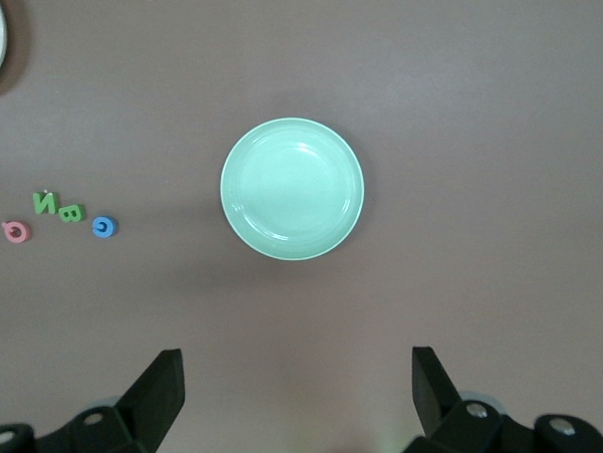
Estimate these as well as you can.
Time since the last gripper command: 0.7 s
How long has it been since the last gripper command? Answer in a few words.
0.7 s

To center the light green plate near (292, 188) on the gripper's axis, what sideways and vertical motion is required? No need to be exact. Tell me briefly.
29 millimeters left and 50 millimeters up, roughly.

how much further does the gripper need to advance to be level with the light green plate near (292, 188)
No need to be exact. Tell me briefly.
Close to 401 millimeters.

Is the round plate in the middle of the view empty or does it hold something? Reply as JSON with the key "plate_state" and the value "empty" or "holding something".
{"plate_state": "empty"}

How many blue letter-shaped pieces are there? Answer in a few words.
One blue piece

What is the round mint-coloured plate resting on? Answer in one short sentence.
The plate is resting on a plain greyish-brown surface.

